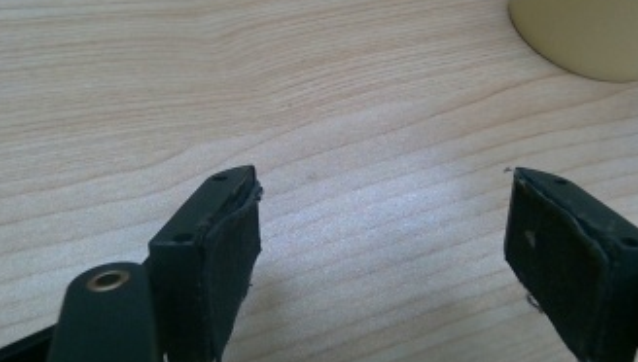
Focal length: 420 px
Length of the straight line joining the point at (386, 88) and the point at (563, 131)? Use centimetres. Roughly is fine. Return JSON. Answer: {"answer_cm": 7}
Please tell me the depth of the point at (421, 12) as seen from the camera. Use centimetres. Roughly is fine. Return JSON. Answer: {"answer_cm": 17}
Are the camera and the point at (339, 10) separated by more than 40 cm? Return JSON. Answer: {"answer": false}
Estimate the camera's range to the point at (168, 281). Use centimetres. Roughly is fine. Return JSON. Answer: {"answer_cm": 7}
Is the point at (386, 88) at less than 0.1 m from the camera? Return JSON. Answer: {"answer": false}
